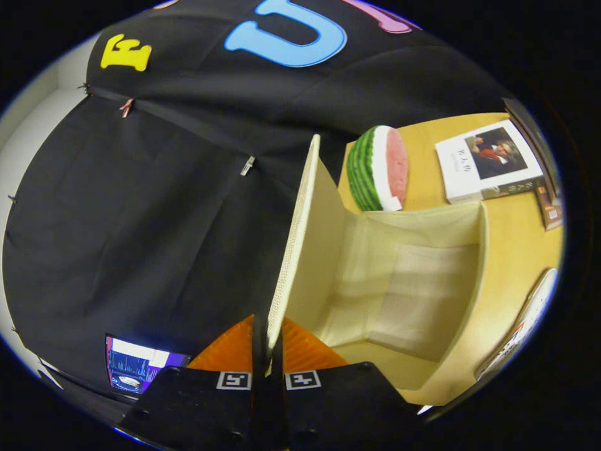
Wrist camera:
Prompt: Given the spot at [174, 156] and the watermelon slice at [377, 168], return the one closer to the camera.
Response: the watermelon slice at [377, 168]

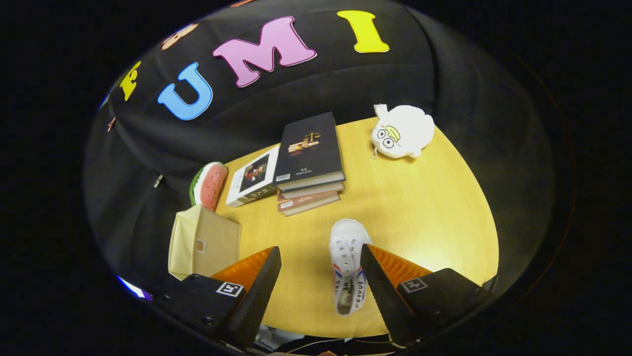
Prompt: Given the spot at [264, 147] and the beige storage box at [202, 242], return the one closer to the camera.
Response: the beige storage box at [202, 242]

